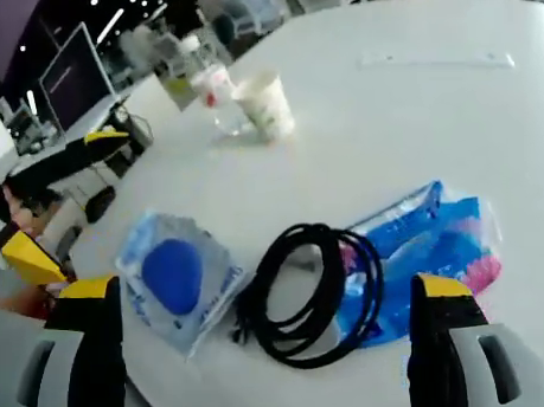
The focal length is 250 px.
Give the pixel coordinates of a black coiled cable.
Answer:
(312, 294)

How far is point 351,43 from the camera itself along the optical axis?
0.456m

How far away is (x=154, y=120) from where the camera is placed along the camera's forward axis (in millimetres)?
1761

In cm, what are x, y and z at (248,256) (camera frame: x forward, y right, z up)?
(23.9, -2.2, -5.1)

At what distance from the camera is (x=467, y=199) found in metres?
0.134

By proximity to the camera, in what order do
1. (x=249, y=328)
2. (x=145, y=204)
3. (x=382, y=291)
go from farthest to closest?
(x=145, y=204) > (x=249, y=328) > (x=382, y=291)

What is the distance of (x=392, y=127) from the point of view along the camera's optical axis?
0.257 metres

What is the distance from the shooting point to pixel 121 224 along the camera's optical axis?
15.06 inches

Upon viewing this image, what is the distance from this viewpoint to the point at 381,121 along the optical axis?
272 mm

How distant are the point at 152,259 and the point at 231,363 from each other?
16.1cm

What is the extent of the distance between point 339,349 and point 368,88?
0.338m

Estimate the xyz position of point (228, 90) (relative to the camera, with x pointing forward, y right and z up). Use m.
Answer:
(0.339, -0.065, 0.166)

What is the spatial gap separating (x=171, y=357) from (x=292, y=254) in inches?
6.17

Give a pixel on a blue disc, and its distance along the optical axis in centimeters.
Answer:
[176,276], 24.3 centimeters

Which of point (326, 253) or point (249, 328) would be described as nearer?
point (326, 253)

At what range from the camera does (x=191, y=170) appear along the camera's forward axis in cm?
38.6

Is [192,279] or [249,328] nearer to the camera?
[249,328]

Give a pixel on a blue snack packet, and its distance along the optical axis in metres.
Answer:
(430, 240), 0.145 metres

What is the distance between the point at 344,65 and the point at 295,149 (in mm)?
230

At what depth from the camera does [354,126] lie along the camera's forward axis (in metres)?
0.287
